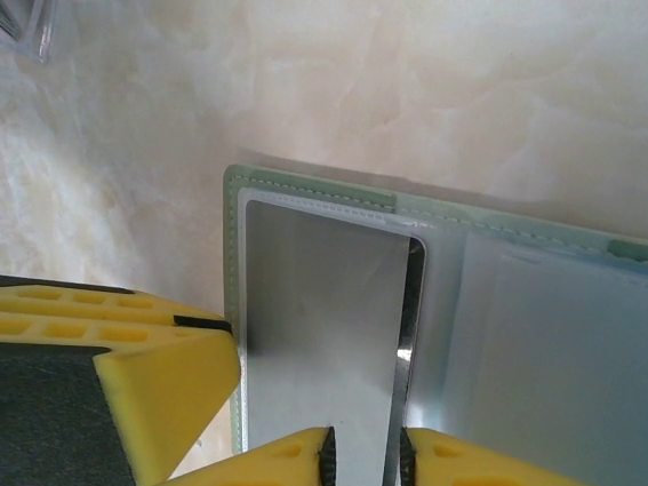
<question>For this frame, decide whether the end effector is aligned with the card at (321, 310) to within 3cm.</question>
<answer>yes</answer>
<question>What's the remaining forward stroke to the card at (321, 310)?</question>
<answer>The card at (321, 310) is 4.0cm ahead.</answer>
